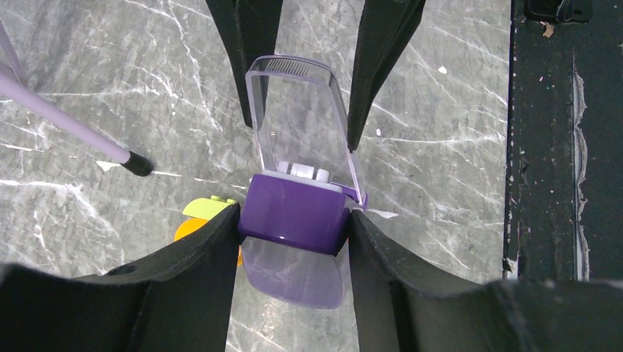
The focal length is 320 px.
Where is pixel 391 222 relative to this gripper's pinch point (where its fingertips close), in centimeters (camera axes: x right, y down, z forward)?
(8.5, 2.7, 16.3)

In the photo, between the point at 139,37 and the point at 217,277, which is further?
the point at 139,37

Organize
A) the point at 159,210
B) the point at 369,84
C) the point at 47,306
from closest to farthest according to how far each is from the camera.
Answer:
the point at 47,306
the point at 369,84
the point at 159,210

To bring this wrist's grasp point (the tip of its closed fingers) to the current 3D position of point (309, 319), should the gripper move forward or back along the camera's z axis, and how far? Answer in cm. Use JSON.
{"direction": "forward", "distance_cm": 14.3}

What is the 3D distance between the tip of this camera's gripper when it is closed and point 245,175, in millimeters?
193

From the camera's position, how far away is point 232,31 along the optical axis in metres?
0.135

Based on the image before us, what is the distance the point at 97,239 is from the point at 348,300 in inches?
10.18

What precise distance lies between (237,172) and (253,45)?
19.9 cm

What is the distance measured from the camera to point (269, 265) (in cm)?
13.3

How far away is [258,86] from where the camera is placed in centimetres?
15.3

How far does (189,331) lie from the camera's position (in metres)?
0.078

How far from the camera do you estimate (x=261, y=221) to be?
0.119 m

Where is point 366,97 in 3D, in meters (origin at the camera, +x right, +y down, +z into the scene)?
(0.025, -0.036, 0.140)

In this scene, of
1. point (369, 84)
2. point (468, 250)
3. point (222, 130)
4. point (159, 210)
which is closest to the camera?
point (369, 84)

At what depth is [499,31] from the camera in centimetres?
36.5

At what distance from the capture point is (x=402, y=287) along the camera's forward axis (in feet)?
0.225

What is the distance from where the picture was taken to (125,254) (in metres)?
0.314

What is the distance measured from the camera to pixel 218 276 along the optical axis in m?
0.103

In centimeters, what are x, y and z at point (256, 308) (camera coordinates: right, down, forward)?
(-5.1, 12.2, 29.6)

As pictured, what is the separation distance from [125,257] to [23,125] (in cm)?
20.2

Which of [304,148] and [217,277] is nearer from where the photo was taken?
[217,277]

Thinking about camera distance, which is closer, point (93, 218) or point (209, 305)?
point (209, 305)

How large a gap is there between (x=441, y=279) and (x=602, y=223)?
337 mm

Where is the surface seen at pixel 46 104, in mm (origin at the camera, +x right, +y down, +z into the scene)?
(-212, -59, 252)

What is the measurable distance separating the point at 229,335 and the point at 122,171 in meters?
0.204

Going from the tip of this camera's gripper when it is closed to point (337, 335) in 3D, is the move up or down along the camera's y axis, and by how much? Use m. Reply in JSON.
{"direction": "down", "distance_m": 0.126}

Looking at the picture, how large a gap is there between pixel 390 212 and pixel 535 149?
16.6cm
